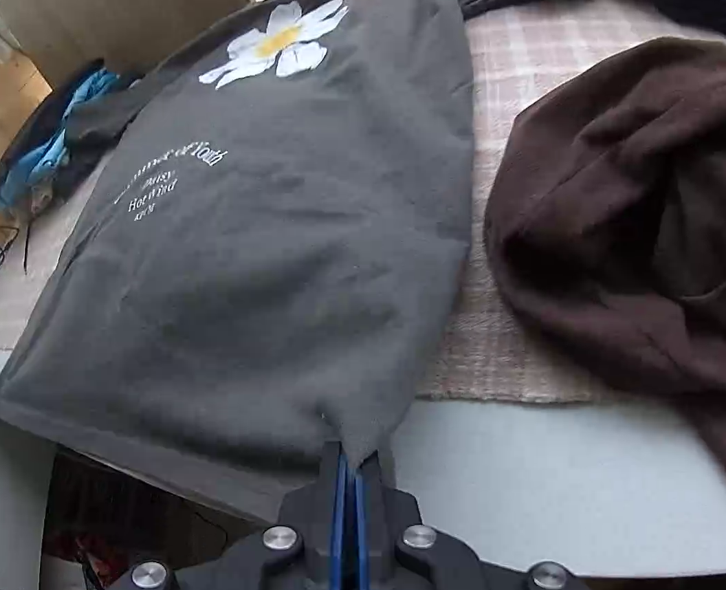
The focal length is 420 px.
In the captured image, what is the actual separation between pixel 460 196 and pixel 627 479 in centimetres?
15.8

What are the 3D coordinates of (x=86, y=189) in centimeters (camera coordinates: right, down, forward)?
(-38.3, -16.0, 49.0)

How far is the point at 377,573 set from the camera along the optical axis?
0.216 feet

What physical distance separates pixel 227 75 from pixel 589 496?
51.6cm

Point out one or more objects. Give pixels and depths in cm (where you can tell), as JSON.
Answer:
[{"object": "crumpled brown garment", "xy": [706, 216]}, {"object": "T-shirt", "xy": [267, 243], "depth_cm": 21.4}]

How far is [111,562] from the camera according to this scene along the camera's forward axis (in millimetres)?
837

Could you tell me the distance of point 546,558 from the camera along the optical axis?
13.2 centimetres

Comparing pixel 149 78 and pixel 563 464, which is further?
pixel 149 78

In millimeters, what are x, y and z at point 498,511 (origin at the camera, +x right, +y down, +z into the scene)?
(56, 86, 149)

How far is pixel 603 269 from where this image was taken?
153 millimetres

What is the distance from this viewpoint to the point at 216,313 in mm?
205

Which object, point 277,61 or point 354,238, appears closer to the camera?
point 354,238

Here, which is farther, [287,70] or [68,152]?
[68,152]

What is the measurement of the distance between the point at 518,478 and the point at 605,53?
0.303 m

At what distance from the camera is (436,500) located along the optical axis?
0.527ft

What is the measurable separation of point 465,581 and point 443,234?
0.549ft

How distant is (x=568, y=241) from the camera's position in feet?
0.493

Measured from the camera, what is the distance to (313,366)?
18.0 cm
